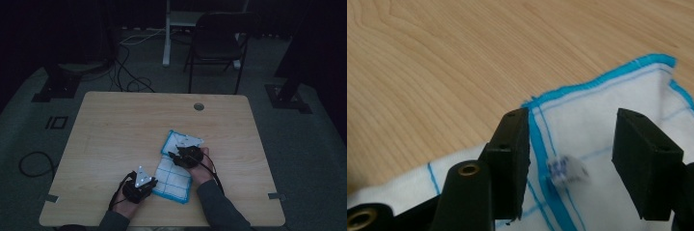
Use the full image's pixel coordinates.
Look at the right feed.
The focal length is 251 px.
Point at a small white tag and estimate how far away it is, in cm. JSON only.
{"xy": [568, 170], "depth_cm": 15.3}
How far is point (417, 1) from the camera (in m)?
0.251
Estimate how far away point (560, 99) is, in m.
0.184
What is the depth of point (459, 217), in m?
0.053
